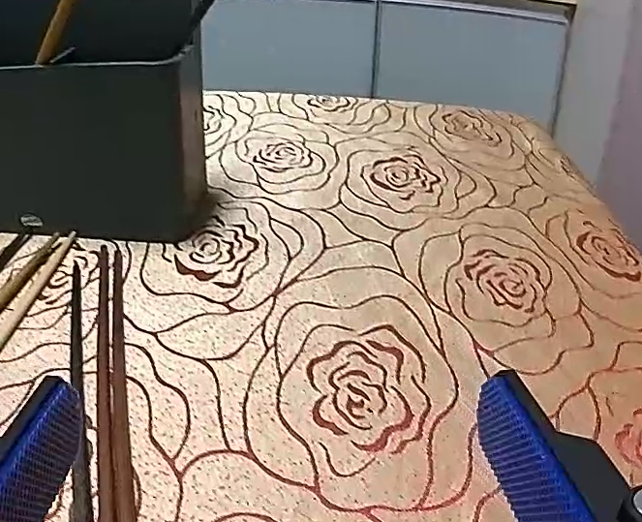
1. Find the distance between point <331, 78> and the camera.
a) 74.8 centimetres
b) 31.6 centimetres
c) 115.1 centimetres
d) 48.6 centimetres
c
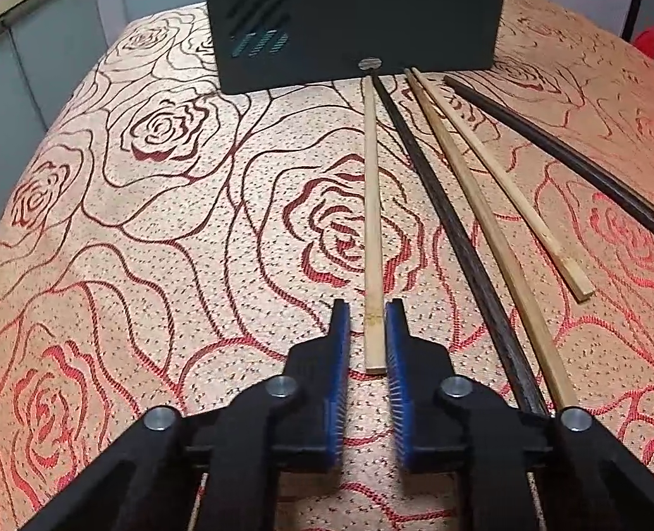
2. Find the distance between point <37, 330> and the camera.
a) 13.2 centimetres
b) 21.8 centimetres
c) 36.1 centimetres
a
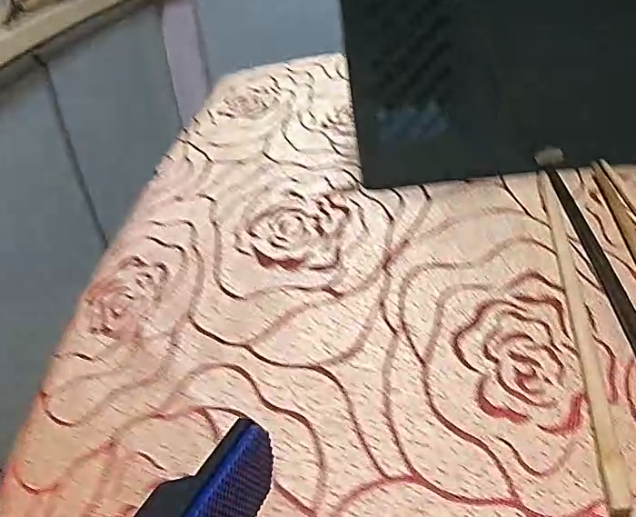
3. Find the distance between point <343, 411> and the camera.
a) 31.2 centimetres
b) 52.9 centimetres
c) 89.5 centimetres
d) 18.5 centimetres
d
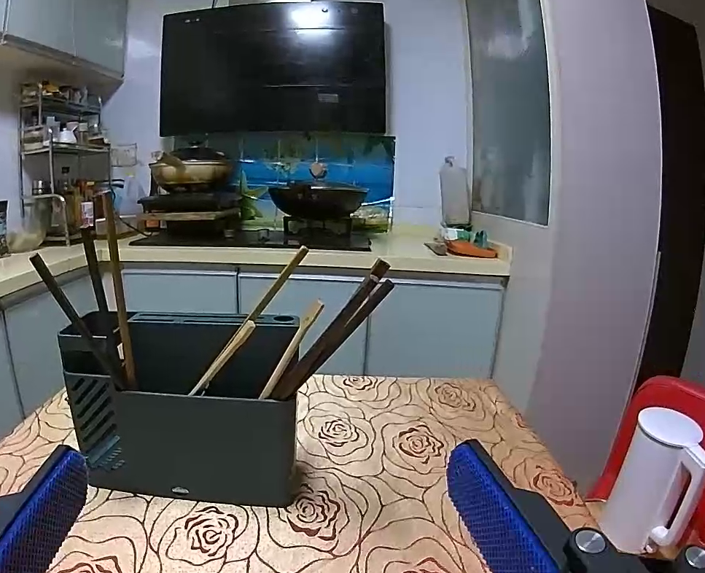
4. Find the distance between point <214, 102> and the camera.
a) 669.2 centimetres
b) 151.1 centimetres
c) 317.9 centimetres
b
